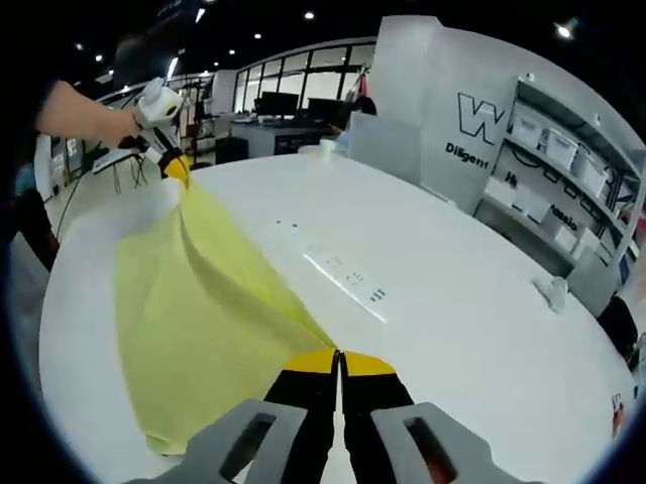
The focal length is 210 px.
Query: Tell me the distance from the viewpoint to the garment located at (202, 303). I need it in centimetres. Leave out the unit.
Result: 21.6
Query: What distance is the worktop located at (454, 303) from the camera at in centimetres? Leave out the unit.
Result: 29.6
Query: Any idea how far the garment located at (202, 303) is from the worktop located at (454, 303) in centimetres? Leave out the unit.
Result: 35.9
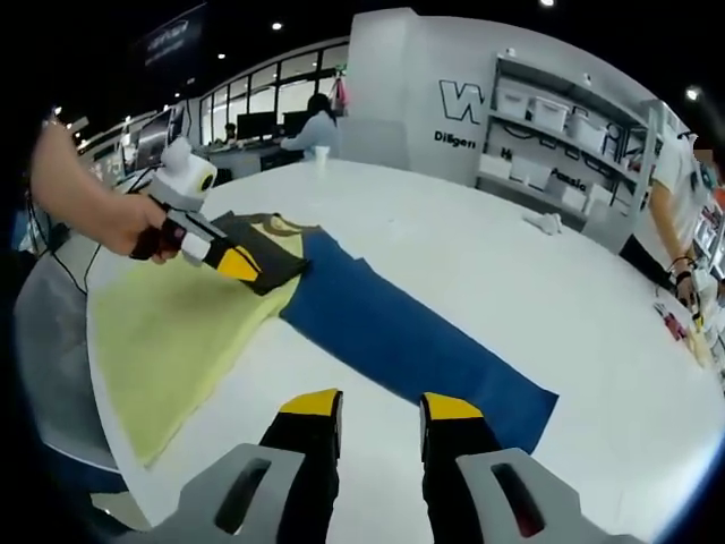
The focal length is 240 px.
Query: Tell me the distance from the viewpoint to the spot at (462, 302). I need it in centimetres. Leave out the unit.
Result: 30.3
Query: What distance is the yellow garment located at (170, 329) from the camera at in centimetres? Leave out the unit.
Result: 21.3
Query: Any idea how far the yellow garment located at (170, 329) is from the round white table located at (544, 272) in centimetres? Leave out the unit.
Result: 62.6
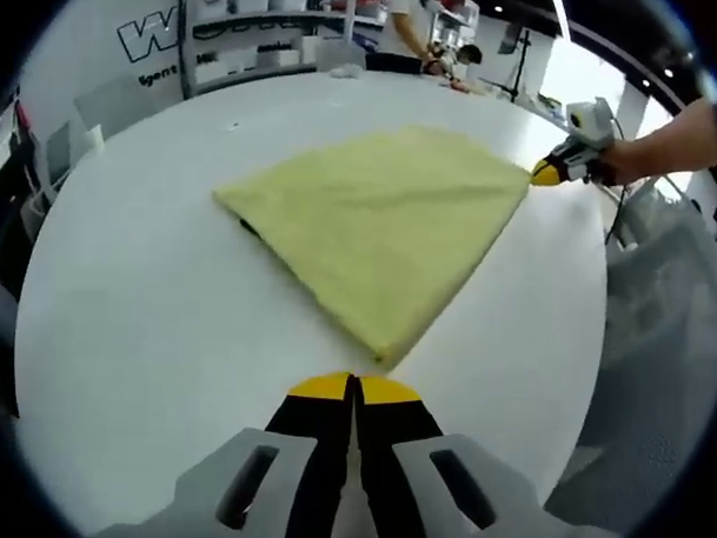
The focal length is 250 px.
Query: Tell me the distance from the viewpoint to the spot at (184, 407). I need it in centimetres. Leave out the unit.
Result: 9.9
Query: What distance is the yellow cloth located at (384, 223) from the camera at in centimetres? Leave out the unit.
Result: 20.4
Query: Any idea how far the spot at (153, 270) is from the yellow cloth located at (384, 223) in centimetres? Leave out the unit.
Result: 19.8
